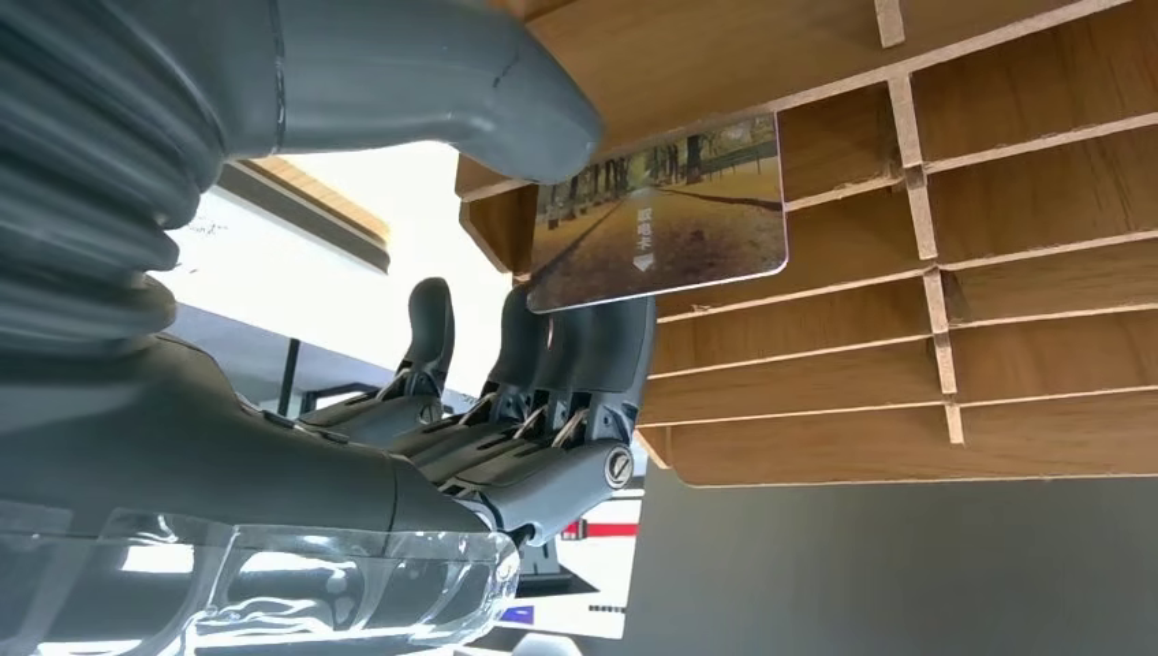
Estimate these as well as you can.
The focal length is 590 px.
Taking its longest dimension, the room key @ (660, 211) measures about 5.7 centimeters.
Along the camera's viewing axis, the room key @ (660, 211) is 12.6 centimeters out.
